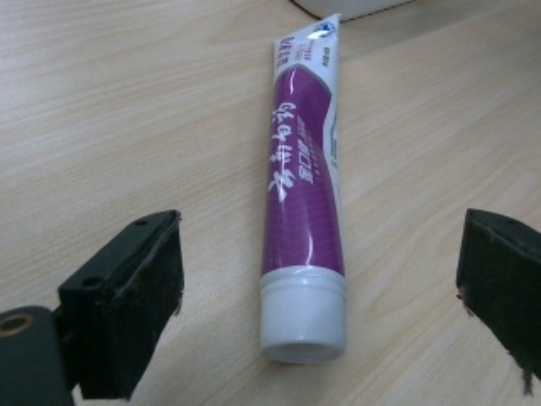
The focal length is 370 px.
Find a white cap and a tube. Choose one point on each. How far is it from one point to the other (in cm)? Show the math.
White cap: at (303, 325), depth ≈ 10.9 cm
Tube: at (303, 285), depth ≈ 11.5 cm
Gap across the image ≈ 1.1 cm
Depth gap = 11.5 − 10.9 = 0.6 cm
Total distance = √(gap across the image² + depth gap²) = √(1.1² + 0.6²) = 1.3 cm
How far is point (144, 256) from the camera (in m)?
0.074
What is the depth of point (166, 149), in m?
0.167
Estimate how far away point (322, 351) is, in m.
0.111
